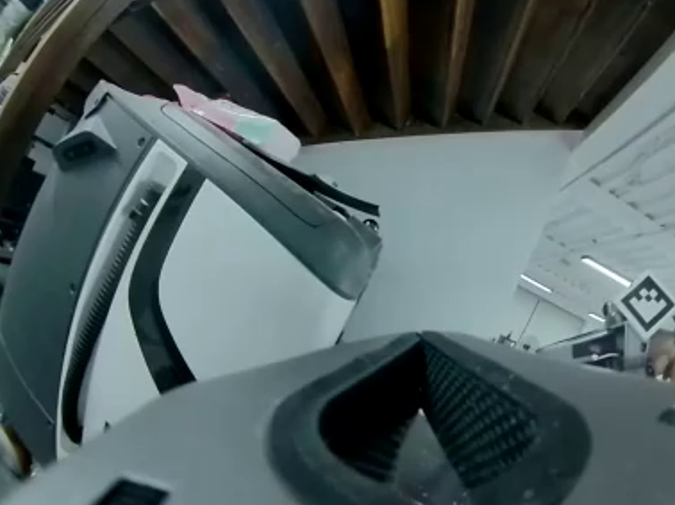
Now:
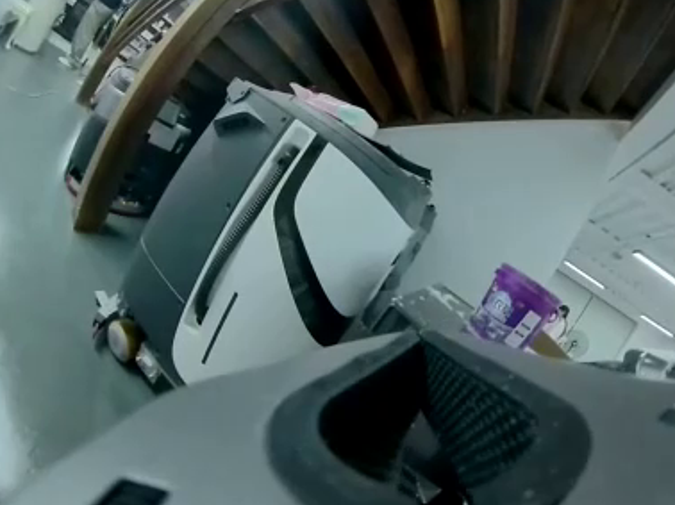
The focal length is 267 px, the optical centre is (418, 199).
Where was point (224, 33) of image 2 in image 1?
[118, 26]
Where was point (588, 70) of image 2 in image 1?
[546, 76]
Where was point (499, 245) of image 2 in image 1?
[452, 269]
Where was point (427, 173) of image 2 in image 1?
[373, 210]
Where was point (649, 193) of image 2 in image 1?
[597, 200]
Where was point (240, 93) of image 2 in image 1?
[94, 102]
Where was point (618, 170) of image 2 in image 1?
[568, 180]
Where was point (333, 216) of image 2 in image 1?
[222, 305]
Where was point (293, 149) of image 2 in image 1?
[154, 189]
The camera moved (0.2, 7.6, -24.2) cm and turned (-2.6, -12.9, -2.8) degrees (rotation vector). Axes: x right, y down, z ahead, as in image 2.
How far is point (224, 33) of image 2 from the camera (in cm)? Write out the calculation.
In image 1: (118, 26)
Lens distortion: too large to triangulate
Estimated depth ≈ 103.9 cm
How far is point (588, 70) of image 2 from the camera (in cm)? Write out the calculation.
In image 1: (546, 76)
Lens distortion: too large to triangulate
Estimated depth ≈ 130.8 cm
